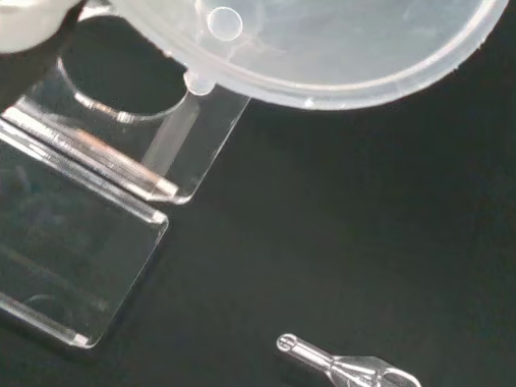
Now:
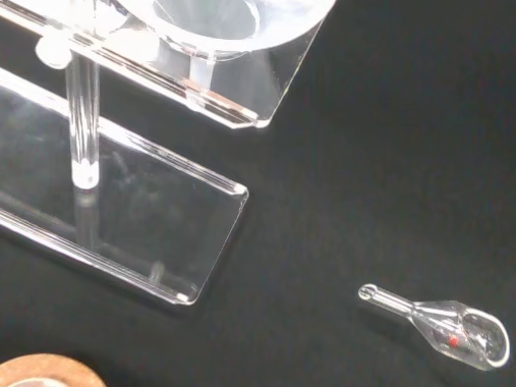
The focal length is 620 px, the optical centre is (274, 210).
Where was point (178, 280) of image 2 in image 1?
[79, 317]
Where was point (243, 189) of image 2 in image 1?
[163, 218]
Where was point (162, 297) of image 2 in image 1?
[58, 337]
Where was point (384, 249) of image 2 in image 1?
[308, 292]
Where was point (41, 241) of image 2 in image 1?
out of view
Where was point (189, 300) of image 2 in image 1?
[89, 343]
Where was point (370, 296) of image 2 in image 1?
[289, 348]
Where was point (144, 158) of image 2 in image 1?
[52, 174]
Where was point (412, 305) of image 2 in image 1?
[331, 359]
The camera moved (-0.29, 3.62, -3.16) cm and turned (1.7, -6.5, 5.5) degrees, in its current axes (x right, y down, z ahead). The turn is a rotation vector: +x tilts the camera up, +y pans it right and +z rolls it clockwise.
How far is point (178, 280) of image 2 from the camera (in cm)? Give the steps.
In image 1: (79, 317)
Lens distortion: small
Without the rotation = (79, 317) rotated by (-1.7, 6.5, -5.5) degrees = (165, 347)
Disparity in y = 347 − 280 = 67 px
Pixels from centre = 347 − 210 = 137 px
Depth = (focal length × move down − pixels from centre × move ahead) ÷ disparity = (620 × 3.62 − 137 × (-3.16)) ÷ 67 = (2244.4 − (-432.92)) ÷ 67 = 2677.32 ÷ 67 = 40.0 cm
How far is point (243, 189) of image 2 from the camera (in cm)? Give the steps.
In image 1: (163, 218)
Lens distortion: small
Without the rotation = (163, 218) rotated by (-1.7, 6.5, -5.5) degrees = (236, 243)
Disparity in y = 243 − 189 = 54 px
Pixels from centre = 243 − 210 = 33 px
Depth = (focal length × move down − pixels from centre × move ahead) ÷ disparity = (620 × 3.62 − 33 × (-3.16)) ÷ 54 = (2244.4 − (-104.28)) ÷ 54 = 2348.68 ÷ 54 = 43.5 cm
